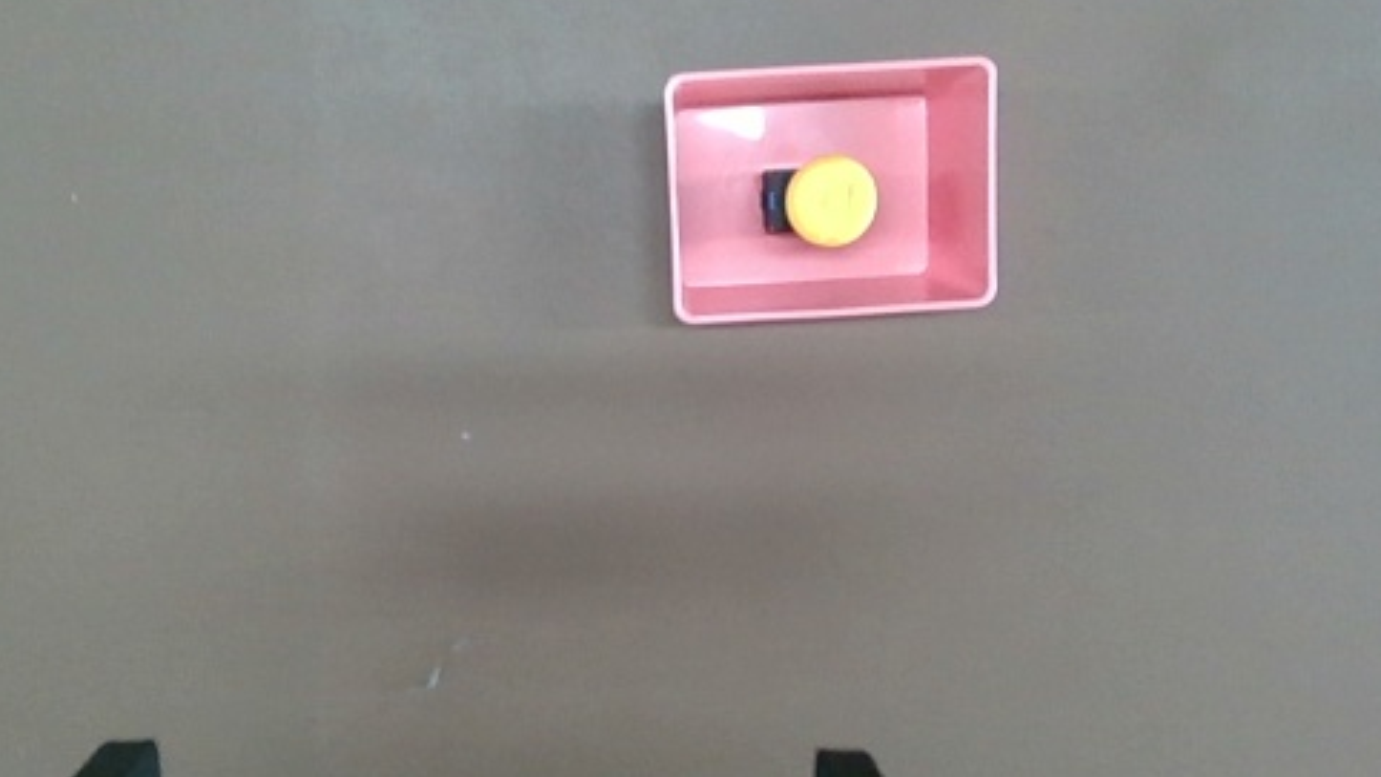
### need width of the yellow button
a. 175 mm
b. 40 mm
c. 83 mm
b.

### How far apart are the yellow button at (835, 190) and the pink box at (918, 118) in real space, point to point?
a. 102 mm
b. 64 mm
a.

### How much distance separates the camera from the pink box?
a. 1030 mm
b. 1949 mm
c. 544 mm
c.

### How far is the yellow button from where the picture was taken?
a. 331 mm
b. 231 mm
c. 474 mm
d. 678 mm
c.

